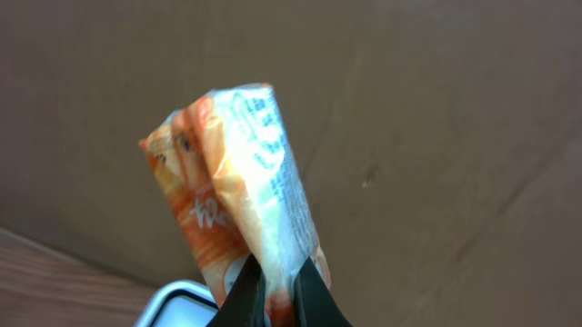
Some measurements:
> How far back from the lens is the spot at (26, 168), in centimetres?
It's 29.0 cm away.
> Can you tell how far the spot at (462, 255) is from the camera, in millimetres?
Close to 241 mm.
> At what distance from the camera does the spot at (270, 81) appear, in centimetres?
The camera is 19.7 cm from the spot at (270, 81).
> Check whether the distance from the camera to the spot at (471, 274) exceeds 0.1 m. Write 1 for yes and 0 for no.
1
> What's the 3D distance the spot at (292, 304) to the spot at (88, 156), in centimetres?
~26.5 cm
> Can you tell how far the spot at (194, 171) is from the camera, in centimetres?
8.6 cm or so.
